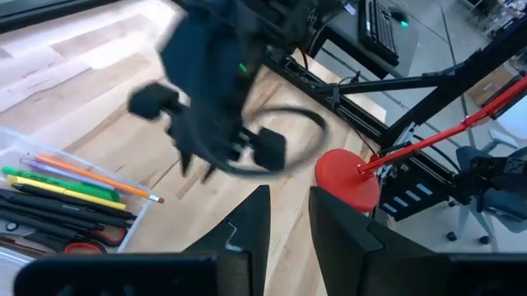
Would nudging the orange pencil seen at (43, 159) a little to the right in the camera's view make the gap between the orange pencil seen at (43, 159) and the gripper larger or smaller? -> Smaller
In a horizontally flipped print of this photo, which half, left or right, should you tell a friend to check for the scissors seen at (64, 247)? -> Right
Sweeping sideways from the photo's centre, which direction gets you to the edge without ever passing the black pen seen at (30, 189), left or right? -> Right
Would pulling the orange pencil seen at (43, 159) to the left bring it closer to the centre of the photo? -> No
